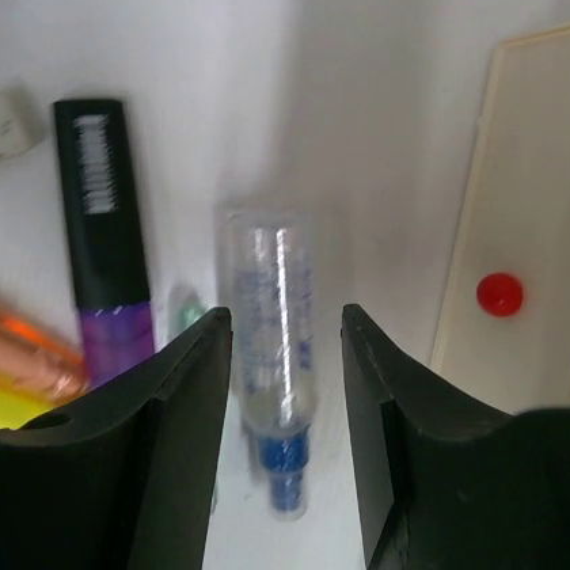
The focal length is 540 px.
In an unaltered print of this photo, which half, right or left, should you tell a friend to check for the red knob at pixel [500, 291]?
(A) right (B) left
A
Suppose the red knob at pixel [500, 291] moved straight down the image without any sideways drift. Would it end up in the left half of the frame?
(A) no (B) yes
A
